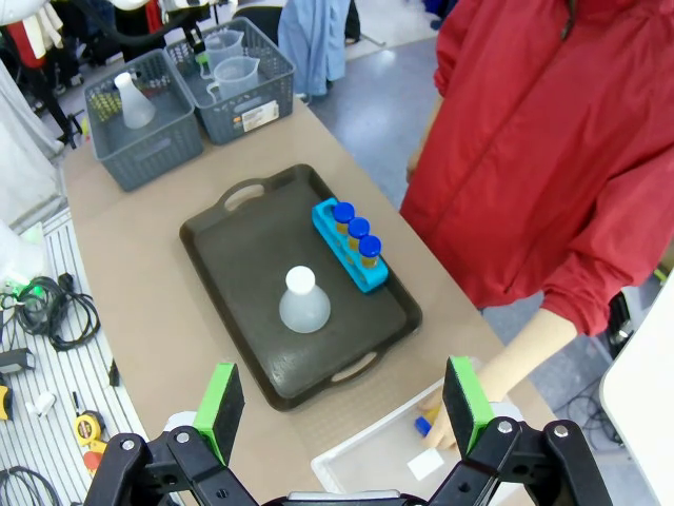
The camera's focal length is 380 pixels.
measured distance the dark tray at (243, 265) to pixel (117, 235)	290 mm
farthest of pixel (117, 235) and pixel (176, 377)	pixel (117, 235)
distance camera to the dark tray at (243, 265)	666 mm
